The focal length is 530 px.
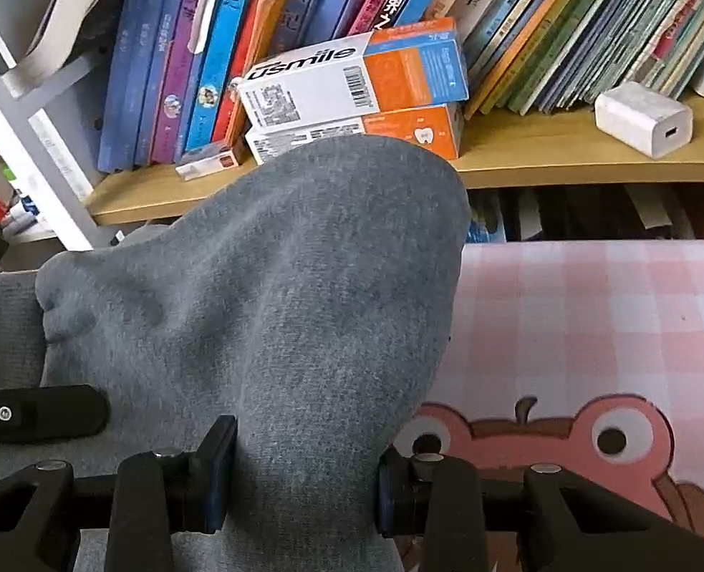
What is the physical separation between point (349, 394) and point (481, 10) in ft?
0.966

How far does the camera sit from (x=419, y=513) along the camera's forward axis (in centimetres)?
8.9

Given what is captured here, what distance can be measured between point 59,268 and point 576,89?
0.328 meters

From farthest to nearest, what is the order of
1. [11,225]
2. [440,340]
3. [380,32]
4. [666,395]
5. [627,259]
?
[11,225] → [380,32] → [627,259] → [666,395] → [440,340]

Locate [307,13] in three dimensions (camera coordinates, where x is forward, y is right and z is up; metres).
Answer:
(0.344, -0.027, 0.193)

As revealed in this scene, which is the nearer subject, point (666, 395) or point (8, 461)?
point (8, 461)

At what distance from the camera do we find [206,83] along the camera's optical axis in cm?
40.2

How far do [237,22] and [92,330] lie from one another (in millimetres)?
289

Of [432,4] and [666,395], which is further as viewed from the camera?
[432,4]

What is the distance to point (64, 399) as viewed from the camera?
0.147 meters

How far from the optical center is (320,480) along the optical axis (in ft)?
0.354

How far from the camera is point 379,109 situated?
1.064 ft

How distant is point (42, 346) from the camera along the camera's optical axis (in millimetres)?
193

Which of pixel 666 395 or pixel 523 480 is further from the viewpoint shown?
pixel 666 395

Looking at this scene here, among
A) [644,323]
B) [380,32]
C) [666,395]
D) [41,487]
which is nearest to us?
[41,487]

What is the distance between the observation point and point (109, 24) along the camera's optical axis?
15.27 inches

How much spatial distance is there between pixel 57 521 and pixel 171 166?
45.0cm

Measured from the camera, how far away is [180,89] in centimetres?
41.2

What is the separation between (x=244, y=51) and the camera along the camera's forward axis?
376 mm

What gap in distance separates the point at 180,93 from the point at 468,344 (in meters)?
0.313

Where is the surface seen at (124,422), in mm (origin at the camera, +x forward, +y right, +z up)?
(150, -69, -42)

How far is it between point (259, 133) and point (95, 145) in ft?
0.802

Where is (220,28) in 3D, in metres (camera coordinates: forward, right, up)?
(0.365, -0.095, 0.197)
